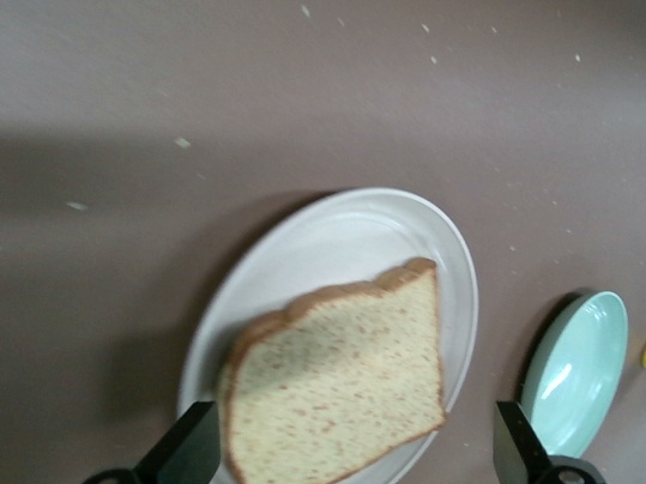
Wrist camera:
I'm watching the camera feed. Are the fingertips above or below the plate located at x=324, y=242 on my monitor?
Below.
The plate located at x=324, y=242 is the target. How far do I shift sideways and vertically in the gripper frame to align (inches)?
1.0in to the left, 2.0in up.
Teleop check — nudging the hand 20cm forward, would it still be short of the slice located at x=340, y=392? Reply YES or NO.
NO.
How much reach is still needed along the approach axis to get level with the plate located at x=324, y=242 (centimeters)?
Around 9.4cm.
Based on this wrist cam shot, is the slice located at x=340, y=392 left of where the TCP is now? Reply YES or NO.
YES.
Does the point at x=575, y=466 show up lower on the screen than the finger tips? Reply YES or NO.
YES.
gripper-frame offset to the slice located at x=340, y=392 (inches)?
0.6in to the left, 1.4in down, 3.9in forward.
